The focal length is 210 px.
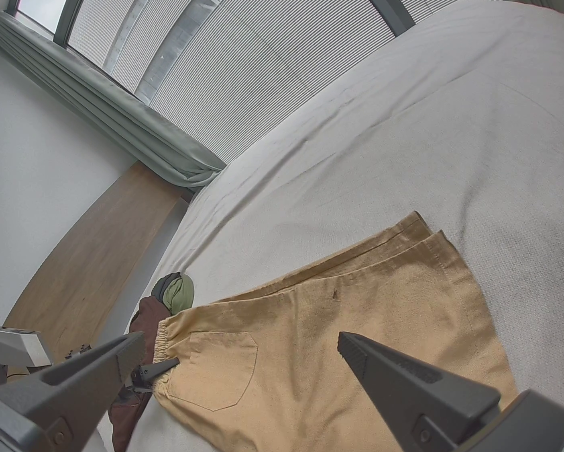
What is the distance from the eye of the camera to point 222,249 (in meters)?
0.538

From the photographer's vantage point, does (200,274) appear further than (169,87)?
No

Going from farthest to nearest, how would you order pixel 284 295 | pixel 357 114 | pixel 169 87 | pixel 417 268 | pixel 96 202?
pixel 169 87 → pixel 96 202 → pixel 357 114 → pixel 284 295 → pixel 417 268

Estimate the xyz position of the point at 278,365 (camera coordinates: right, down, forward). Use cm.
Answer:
(0.2, 16.4, 21.9)

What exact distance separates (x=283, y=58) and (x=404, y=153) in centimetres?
97.2

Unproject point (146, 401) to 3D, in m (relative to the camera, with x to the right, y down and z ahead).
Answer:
(-0.284, 0.400, 0.311)

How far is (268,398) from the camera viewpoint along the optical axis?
0.630 feet

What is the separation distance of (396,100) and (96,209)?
1.322m

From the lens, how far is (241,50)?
2.873ft

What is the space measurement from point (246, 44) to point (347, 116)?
0.792 m

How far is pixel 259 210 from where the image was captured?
0.530 metres

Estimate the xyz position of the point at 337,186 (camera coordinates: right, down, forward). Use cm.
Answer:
(10.2, -7.0, 37.7)

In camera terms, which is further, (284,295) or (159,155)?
(159,155)

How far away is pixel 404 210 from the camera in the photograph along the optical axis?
0.252 metres

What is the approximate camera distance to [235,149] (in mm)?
1261

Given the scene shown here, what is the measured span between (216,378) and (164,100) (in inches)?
55.00

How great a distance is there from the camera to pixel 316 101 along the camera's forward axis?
84.3 cm

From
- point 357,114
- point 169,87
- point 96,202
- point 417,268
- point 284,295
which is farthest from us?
point 169,87

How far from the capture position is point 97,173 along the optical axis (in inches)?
35.83

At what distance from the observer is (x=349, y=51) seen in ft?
2.855

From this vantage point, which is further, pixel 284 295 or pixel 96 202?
pixel 96 202

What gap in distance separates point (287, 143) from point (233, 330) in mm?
632

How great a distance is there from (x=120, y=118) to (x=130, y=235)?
0.746 m
